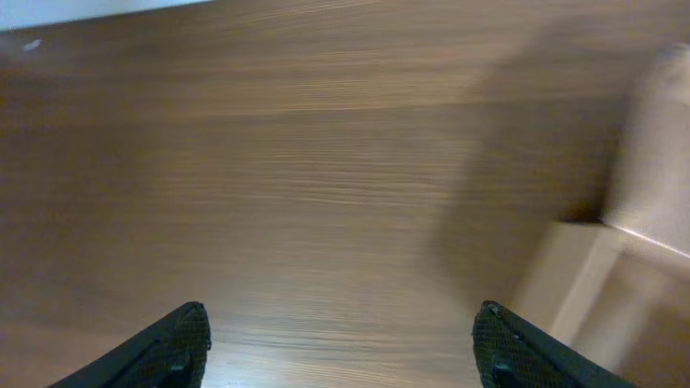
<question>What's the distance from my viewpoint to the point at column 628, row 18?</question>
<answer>32.8 cm</answer>
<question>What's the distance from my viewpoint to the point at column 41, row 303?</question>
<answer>47.7 cm</answer>
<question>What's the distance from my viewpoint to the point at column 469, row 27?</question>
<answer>36.1 cm</answer>
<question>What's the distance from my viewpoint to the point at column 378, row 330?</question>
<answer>36.8 cm</answer>
